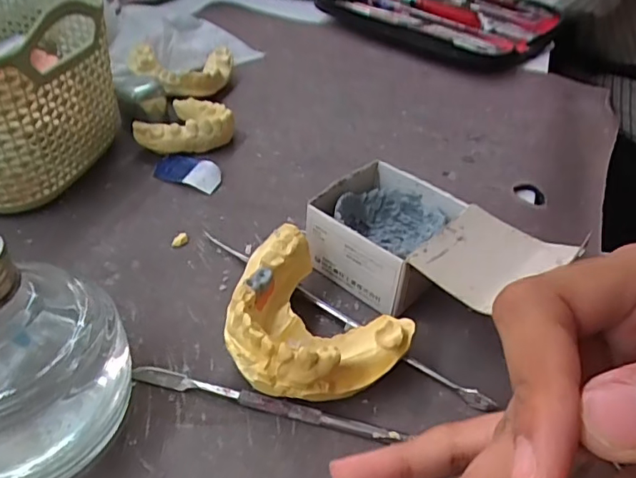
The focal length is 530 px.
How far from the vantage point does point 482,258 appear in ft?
0.71

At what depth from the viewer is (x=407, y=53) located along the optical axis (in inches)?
18.28

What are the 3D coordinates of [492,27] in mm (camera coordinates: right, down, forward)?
(165, -200, 502)

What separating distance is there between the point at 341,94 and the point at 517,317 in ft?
1.00

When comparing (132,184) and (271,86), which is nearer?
(132,184)

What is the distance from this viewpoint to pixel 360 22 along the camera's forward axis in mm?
504

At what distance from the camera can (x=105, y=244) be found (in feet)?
0.85

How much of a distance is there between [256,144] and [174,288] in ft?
0.42

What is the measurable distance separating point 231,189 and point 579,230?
209mm

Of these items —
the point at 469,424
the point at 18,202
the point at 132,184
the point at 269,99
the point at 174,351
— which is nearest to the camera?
the point at 469,424

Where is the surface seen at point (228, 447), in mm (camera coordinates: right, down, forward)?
(-31, 73, 185)

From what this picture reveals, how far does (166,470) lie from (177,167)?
177 mm

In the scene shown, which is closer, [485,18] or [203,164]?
[203,164]

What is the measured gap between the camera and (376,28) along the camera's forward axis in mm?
483

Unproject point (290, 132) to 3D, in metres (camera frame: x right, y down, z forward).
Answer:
(-0.018, -0.070, 0.349)

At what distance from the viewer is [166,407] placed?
19.5cm

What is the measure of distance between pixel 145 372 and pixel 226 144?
16.7 cm

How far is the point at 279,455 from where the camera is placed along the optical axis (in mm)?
184

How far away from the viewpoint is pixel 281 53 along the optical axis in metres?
0.44

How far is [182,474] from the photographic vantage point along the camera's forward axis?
177 millimetres

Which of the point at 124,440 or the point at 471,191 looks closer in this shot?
the point at 124,440

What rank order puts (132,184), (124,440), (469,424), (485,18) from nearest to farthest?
1. (469,424)
2. (124,440)
3. (132,184)
4. (485,18)

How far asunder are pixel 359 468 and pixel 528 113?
316 millimetres
